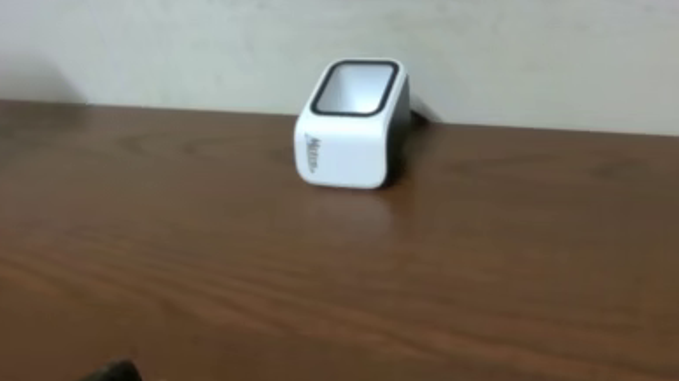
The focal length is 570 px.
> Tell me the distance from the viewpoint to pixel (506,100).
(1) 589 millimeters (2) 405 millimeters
(1)
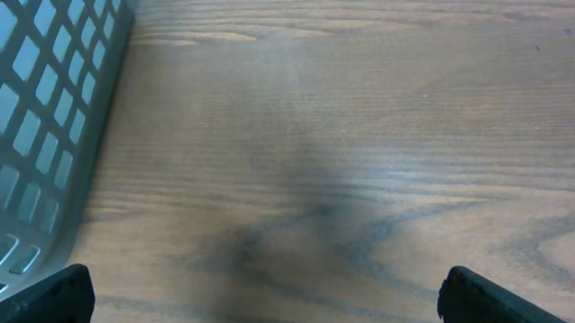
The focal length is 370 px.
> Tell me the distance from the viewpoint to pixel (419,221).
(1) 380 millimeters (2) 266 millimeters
(2)
